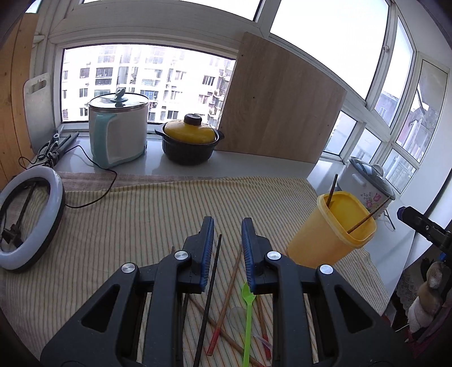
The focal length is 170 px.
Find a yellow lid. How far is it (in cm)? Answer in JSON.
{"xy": [189, 130], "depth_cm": 42.8}
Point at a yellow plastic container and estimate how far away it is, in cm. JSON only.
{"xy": [322, 240], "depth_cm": 23.5}
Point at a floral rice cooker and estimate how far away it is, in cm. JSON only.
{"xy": [360, 179], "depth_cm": 48.2}
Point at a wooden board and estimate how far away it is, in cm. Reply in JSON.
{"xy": [281, 110], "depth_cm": 57.0}
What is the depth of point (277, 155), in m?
0.688
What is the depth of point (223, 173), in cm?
49.2
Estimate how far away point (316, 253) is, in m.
0.246
